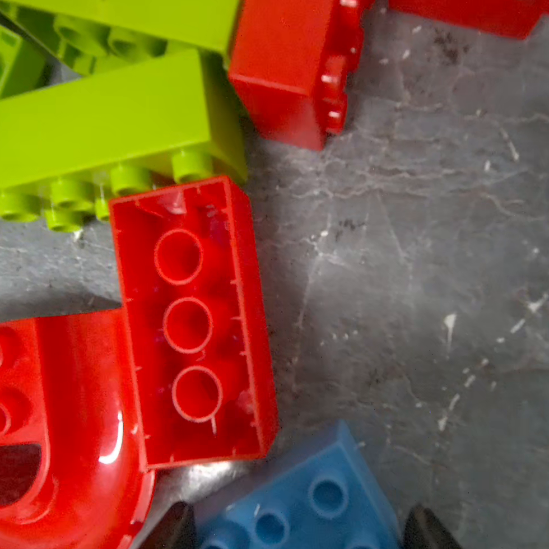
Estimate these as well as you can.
Measuring distance in pixels from the image's bottom edge, which of the lone blue brick at (292, 545) or the red brick at (194, 325) is farther?

the red brick

Reading the picture like a line of English text, which of the lone blue brick at (292, 545) or the red brick at (194, 325) would you reach last?

the lone blue brick

From which side of the photo should a sideways-moving cover start so that the red brick at (194, 325) stays visible longer than the lone blue brick at (292, 545), left or right?

right

With y measured downward from the top of the image, whose center has the lower y number, the red brick at (194, 325) or the lone blue brick at (292, 545)?

the red brick

